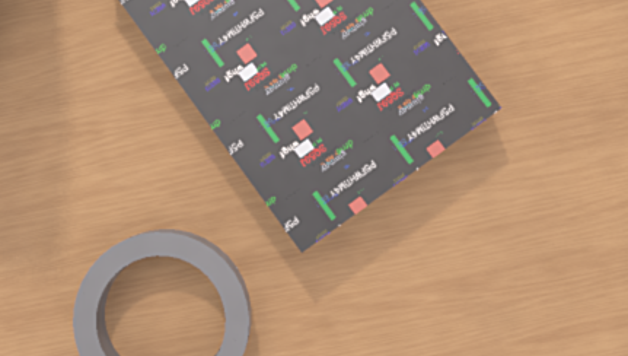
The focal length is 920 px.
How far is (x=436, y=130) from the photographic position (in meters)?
0.522

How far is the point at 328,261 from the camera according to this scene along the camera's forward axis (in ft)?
1.824

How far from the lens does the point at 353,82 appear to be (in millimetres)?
521

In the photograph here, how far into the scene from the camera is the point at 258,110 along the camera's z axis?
521mm

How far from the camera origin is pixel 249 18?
1.705ft

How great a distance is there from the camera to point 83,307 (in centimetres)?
53.1
